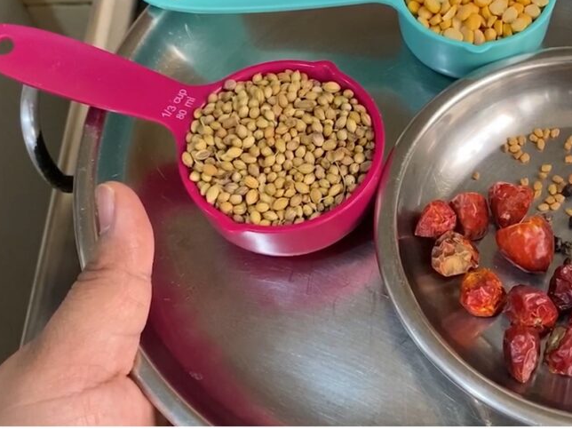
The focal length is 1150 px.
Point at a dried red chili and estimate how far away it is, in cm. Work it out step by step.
Location: (530, 308)
Opposite edges: (508, 295), (555, 321)
Size in pixels = √((555 − 508)² + (321 − 295)²) = 54 px
Actual size ≈ 1.7 cm
Distance from the camera = focal length × actual size / size in pixels = 1150 × 1.7 / 54 = 36.2 cm
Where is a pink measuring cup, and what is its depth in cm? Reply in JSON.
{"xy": [176, 115], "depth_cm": 39.4}
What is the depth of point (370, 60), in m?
0.434
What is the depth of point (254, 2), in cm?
41.7
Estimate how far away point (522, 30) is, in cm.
40.6
